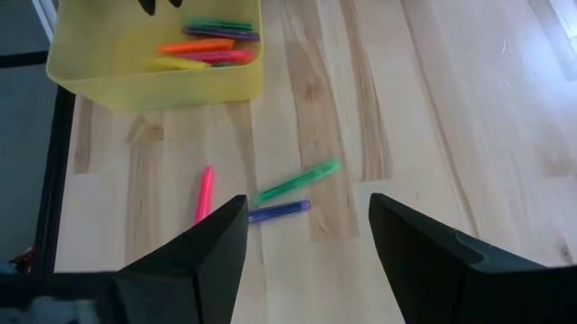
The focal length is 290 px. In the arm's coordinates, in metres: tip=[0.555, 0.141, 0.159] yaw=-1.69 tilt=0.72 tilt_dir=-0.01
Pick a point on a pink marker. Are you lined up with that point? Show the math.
Pink marker: pixel (203, 207)
Going straight down, the gripper lands at: (315, 244)
Offset right in the picture ~ -0.101 m
Offset up in the picture ~ 0.031 m
Picture right, in the arm's axes = (cos(yaw), sin(yaw)) = (cos(-1.69), sin(-1.69)) = (-0.119, -0.993)
Picture up, in the arm's axes = (-sin(yaw), cos(yaw)) = (0.993, -0.119)
Move = offset right * picture right + offset up * picture up = -0.101 * (-0.119, -0.993) + 0.031 * (0.993, -0.119) = (0.043, 0.097) m
New position = tip + move = (0.555, 0.141) + (0.043, 0.097) = (0.598, 0.238) m
Length of the move = sqrt(0.043**2 + 0.097**2) = 0.106 m
Lined up (within 0.02 m)? 0.106 >= 0.02, so no
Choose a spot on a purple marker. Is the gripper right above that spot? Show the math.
Purple marker: pixel (263, 214)
Going straight down, the gripper lands at: (315, 244)
Offset right in the picture ~ -0.046 m
Offset up in the picture ~ 0.026 m
Picture right, in the arm's axes = (cos(yaw), sin(yaw)) = (cos(-1.69), sin(-1.69)) = (-0.119, -0.993)
Picture up, in the arm's axes = (-sin(yaw), cos(yaw)) = (0.993, -0.119)
Move = offset right * picture right + offset up * picture up = -0.046 * (-0.119, -0.993) + 0.026 * (0.993, -0.119) = (0.031, 0.043) m
New position = tip + move = (0.555, 0.141) + (0.031, 0.043) = (0.586, 0.184) m
Length of the move = sqrt(0.031**2 + 0.043**2) = 0.053 m
Lined up (within 0.02 m)? 0.053 >= 0.02, so no
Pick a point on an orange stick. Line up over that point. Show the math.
Orange stick: pixel (213, 44)
Going straight down, the gripper lands at: (315, 244)
Offset right in the picture ~ -0.104 m
Offset up in the picture ~ 0.208 m
Picture right, in the arm's axes = (cos(yaw), sin(yaw)) = (cos(-1.69), sin(-1.69)) = (-0.119, -0.993)
Picture up, in the arm's axes = (-sin(yaw), cos(yaw)) = (0.993, -0.119)
Move = offset right * picture right + offset up * picture up = -0.104 * (-0.119, -0.993) + 0.208 * (0.993, -0.119) = (0.219, 0.079) m
New position = tip + move = (0.555, 0.141) + (0.219, 0.079) = (0.774, 0.220) m
Length of the move = sqrt(0.219**2 + 0.079**2) = 0.233 m
Lined up before moving (within 0.02 m)? 0.233 >= 0.02, so no
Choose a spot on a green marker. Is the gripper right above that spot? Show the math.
Green marker: pixel (323, 170)
Going straight down, the gripper lands at: (315, 244)
Offset right in the picture ~ 0.009 m
Offset up in the picture ~ 0.067 m
Picture right, in the arm's axes = (cos(yaw), sin(yaw)) = (cos(-1.69), sin(-1.69)) = (-0.119, -0.993)
Picture up, in the arm's axes = (-sin(yaw), cos(yaw)) = (0.993, -0.119)
Move = offset right * picture right + offset up * picture up = 0.009 * (-0.119, -0.993) + 0.067 * (0.993, -0.119) = (0.065, -0.017) m
New position = tip + move = (0.555, 0.141) + (0.065, -0.017) = (0.620, 0.124) m
Length of the move = sqrt(0.065**2 + (-0.017)**2) = 0.067 m
Lined up (within 0.02 m)? 0.067 >= 0.02, so no
